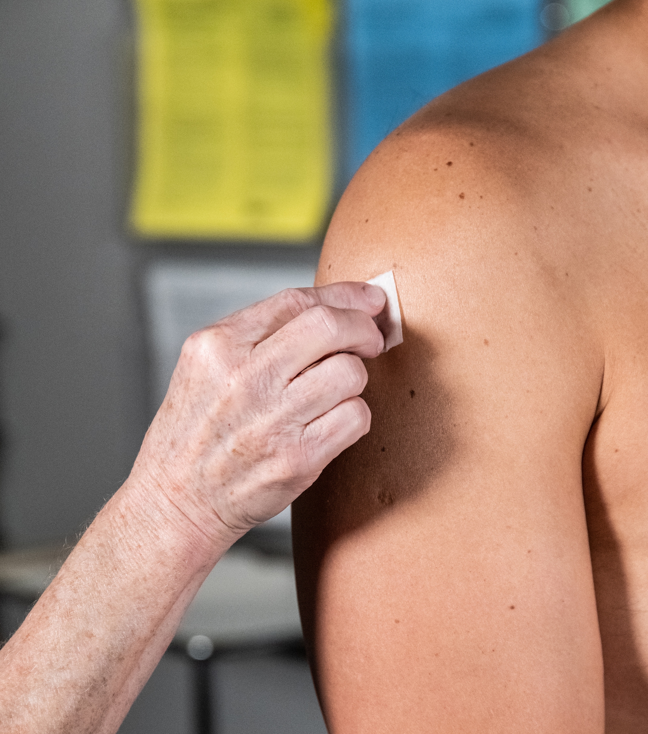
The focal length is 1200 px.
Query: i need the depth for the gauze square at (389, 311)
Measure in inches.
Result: about 22.6 inches
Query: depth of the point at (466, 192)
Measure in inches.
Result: about 22.5 inches
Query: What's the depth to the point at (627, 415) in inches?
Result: about 23.2 inches
